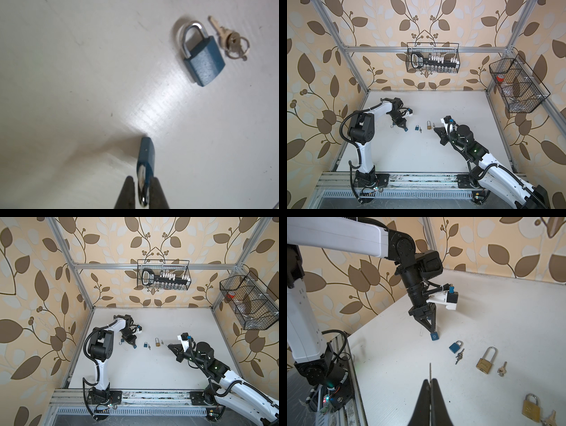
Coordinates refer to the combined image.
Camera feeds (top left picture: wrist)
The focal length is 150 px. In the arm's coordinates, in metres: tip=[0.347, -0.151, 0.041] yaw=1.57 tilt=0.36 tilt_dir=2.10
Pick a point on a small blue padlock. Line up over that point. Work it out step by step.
Small blue padlock: at (147, 152)
Spot straight below the gripper: (141, 188)
Offset right in the image ≈ 0.008 m
Offset up in the image ≈ 0.014 m
Image right, in the arm's axes = (cos(yaw), sin(yaw)) = (cos(1.57), sin(1.57)) = (0.001, 1.000)
Image up, in the arm's axes = (-sin(yaw), cos(yaw)) = (-1.000, 0.001)
Move = offset right × image right + offset up × image up = 0.008 × (0.001, 1.000) + 0.014 × (-1.000, 0.001) = (-0.014, 0.008) m
New position = tip + move = (0.347, -0.151) + (-0.014, 0.008) = (0.333, -0.143) m
Length of the move = √((-0.014)² + 0.008²) = 0.016 m
Lined up already (within 0.02 m)? 0.016 < 0.02, so yes
